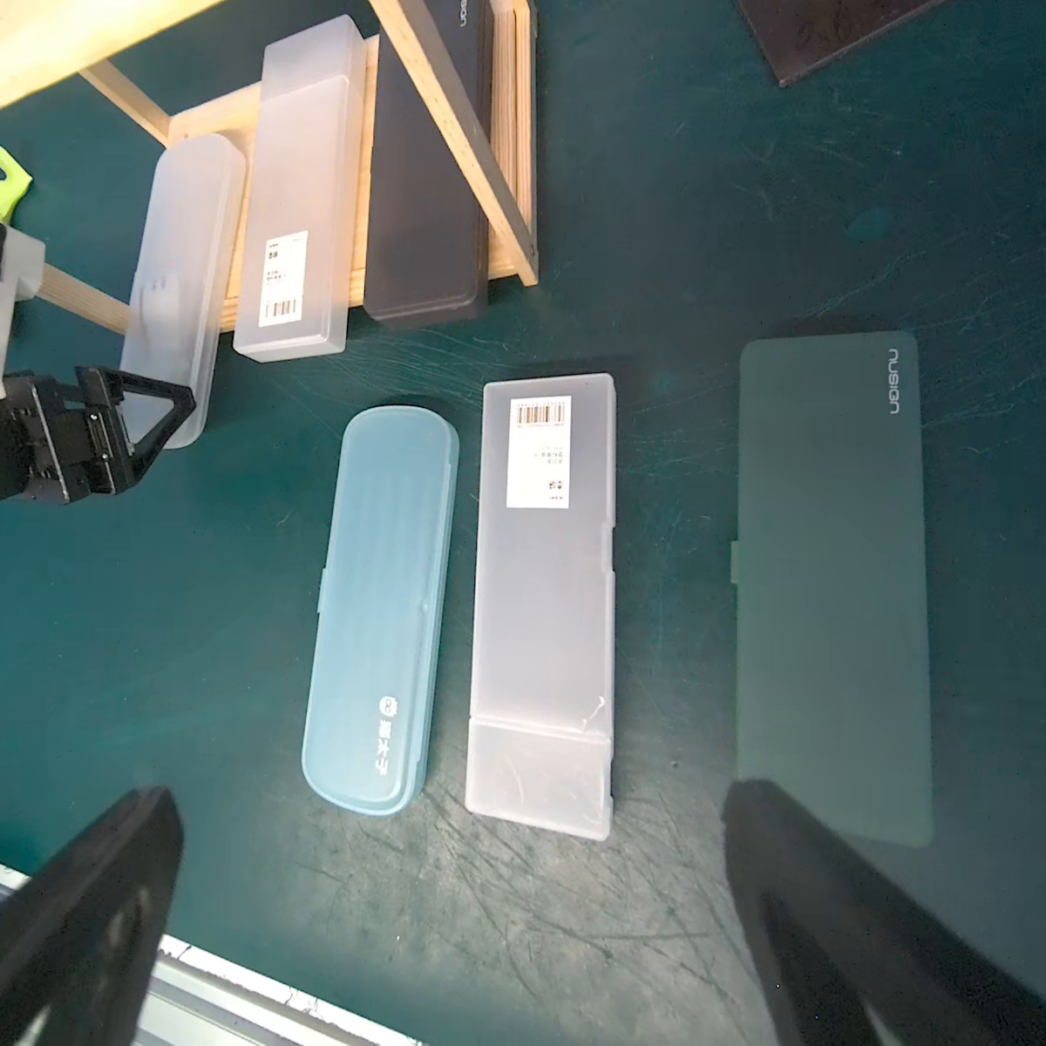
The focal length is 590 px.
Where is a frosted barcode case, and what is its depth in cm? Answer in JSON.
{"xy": [539, 721], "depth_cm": 28.9}
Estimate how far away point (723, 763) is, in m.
0.277
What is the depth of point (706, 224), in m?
0.321
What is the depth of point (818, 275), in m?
0.295
